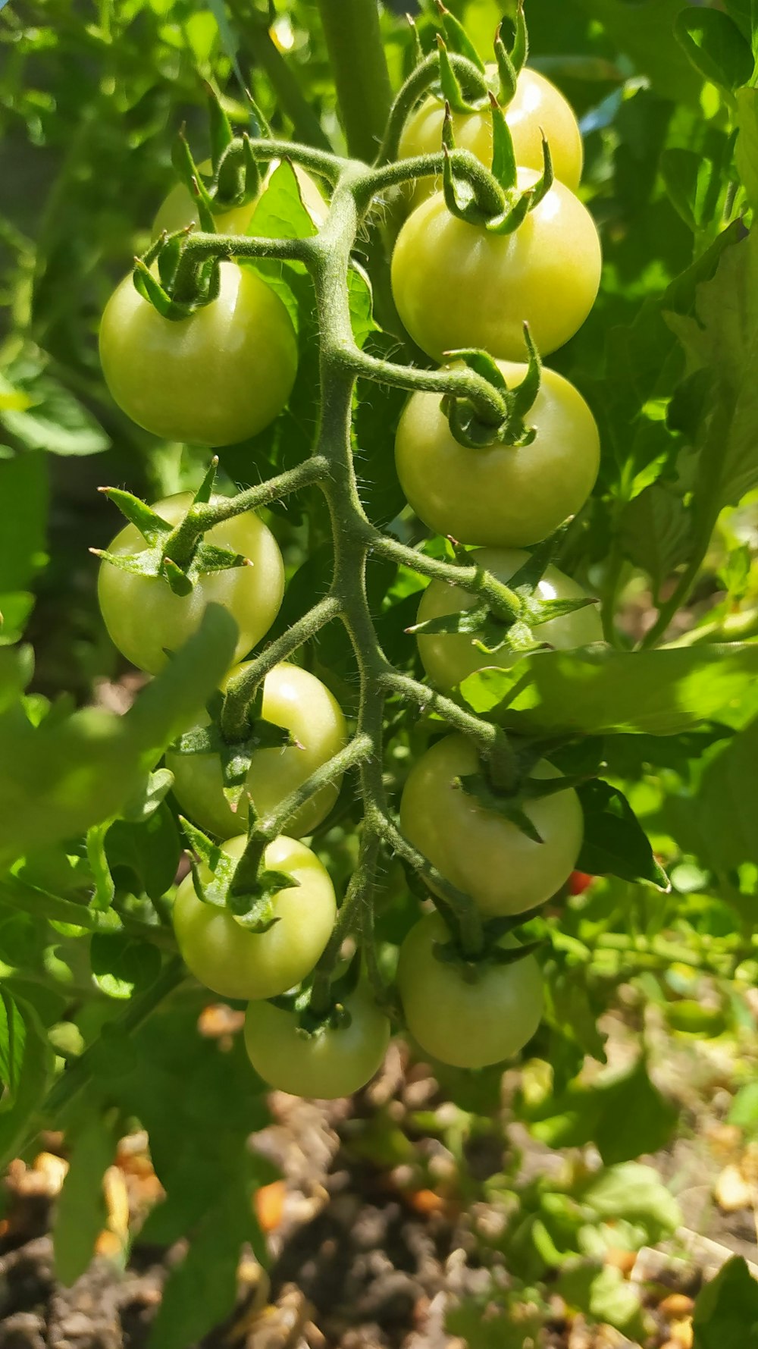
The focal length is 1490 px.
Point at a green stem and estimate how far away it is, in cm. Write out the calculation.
Position in the image: (268, 663)
Endpoints: (221, 727), (332, 595)
Size in the image = √((332 − 221)² + (727 − 595)²) = 172 px
Actual size ≈ 2.5 cm
Depth = focal length × actual size / size in the image = 1490 × 2.5 / 172 = 21.7 cm
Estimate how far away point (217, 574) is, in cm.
22.2
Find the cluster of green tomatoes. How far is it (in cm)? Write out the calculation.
Position in the image: (448, 497)
Endpoints: (342, 1087), (432, 100)
Size in the image = √((432 − 342)² + (1087 − 100)²) = 991 px
Actual size ≈ 15.3 cm
Depth = focal length × actual size / size in the image = 1490 × 15.3 / 991 = 23.0 cm
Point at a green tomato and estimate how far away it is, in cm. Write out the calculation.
Position in the image: (501, 471)
Endpoints: (401, 484), (598, 450)
Size in the image = √((598 − 401)² + (484 − 450)²) = 200 px
Actual size ≈ 3.0 cm
Depth = focal length × actual size / size in the image = 1490 × 3.0 / 200 = 22.4 cm
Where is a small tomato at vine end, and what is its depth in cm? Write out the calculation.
Position in the image: (202, 360)
Endpoints: (103, 365), (295, 356)
Size in the image = √((295 − 103)² + (365 − 356)²) = 192 px
Actual size ≈ 2.9 cm
Depth = focal length × actual size / size in the image = 1490 × 2.9 / 192 = 22.5 cm
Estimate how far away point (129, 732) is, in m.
0.166
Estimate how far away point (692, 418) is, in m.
0.258
